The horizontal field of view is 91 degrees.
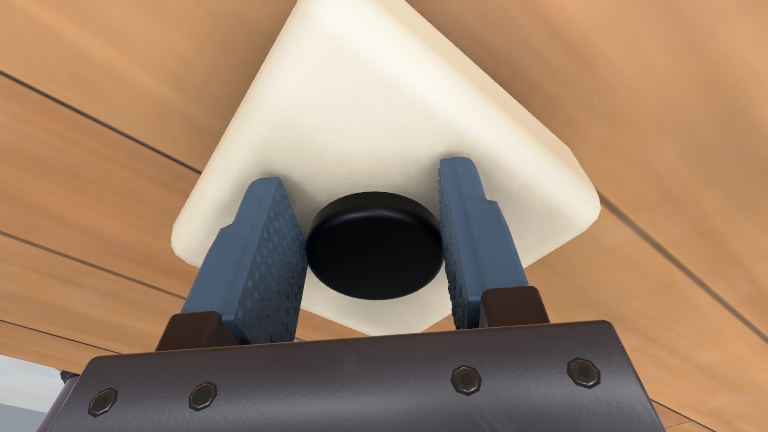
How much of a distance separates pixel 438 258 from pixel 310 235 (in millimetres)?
46

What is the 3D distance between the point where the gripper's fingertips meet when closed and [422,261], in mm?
28

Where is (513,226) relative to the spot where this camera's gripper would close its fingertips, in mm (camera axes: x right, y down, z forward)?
(53, 6, 8)

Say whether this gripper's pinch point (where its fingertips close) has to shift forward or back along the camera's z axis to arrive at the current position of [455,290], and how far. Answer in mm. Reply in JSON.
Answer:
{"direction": "back", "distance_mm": 35}

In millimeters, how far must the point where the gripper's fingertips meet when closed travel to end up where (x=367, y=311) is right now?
66

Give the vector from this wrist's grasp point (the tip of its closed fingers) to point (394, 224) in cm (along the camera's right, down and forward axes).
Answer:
(0.9, 0.4, -0.6)

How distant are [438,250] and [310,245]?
45 millimetres

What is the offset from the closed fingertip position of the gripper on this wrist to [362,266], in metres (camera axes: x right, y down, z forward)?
(-0.002, 0.020, 0.009)

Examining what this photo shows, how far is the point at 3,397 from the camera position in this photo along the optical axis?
2381 millimetres

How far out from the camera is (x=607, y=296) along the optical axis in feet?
0.972

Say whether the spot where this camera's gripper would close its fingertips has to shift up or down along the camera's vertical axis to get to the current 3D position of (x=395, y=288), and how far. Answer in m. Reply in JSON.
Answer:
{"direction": "down", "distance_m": 0.030}

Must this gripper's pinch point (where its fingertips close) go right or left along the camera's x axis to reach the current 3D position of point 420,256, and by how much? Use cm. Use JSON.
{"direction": "right", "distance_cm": 1.9}

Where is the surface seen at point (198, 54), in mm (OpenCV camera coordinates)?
(-84, -73, 171)

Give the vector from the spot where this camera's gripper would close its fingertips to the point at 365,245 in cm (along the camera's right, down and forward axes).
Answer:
(-0.1, 1.2, 0.1)

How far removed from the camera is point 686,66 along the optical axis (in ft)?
0.571

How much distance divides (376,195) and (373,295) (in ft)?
0.152

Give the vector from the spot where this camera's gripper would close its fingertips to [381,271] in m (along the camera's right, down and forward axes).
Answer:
(0.005, 0.022, 0.011)

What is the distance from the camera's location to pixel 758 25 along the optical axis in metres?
0.162

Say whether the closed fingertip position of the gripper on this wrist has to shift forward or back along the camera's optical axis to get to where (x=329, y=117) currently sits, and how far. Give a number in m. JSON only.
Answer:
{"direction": "back", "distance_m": 0.022}

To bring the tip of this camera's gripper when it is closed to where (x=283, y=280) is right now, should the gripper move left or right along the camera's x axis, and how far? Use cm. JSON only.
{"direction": "left", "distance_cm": 2.4}
